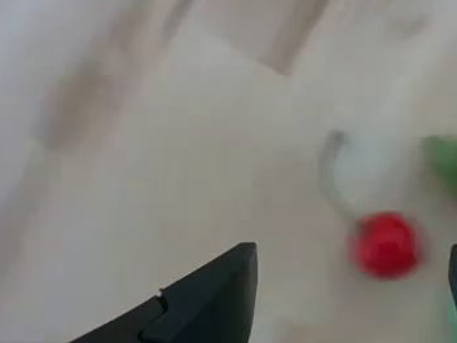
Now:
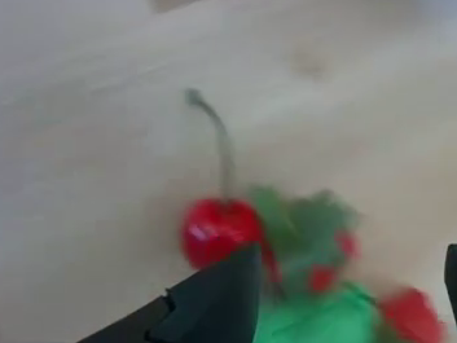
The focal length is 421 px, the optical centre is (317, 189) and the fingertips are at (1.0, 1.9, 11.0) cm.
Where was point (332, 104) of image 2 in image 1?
[448, 39]
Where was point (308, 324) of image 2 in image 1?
out of view
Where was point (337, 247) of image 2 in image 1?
out of view
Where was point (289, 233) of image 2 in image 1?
out of view
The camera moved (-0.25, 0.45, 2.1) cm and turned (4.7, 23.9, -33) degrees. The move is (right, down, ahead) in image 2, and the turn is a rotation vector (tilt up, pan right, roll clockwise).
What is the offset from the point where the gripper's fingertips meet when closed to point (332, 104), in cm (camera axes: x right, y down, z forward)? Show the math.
In image 1: (448, 39)
Lens distortion: small
Without the rotation = (448, 39) rotated by (-4.7, -23.9, 33) degrees = (322, 124)
Disparity in y = 124 - 104 = 20 px
Pixels from centre = 124 - 189 = -65 px
Depth = (focal length · move down - pixels from centre · move ahead) / disparity = (421 · 0.45 - (-65) · 2.1) / 20 = (189.45 - (-136.5)) / 20 = 325.95 / 20 = 16.3 cm
Right of the camera = (x - centre x) · depth / focal length = (332 - 317) · 16.3 / 421 = 0.6 cm
Down from the camera = (y - centre y) · depth / focal length = (104 - 189) · 16.3 / 421 = -3.3 cm
From the fingertips = (right, down, depth) - fingertips = (0.6, -3.3, 16.3) - (1.0, 1.9, 11.0) = (-0.4, -5.2, 5.3) cm
Between the fingers? no
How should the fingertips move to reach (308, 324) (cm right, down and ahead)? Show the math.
In image 1: out of view, so can't triangulate
Estimated depth ≈ 14.4 cm
Right of the camera = (x - centre x) · depth / focal length = (308 - 317) · 14.4 / 421 = -0.3 cm
Down from the camera = (y - centre y) · depth / focal length = (324 - 189) · 14.4 / 421 = 4.6 cm
From the fingertips = (right, down, depth) - fingertips = (-0.3, 4.6, 14.4) - (1.0, 1.9, 11.0) = (-1.3, 2.7, 3.4) cm
Between the fingers? no
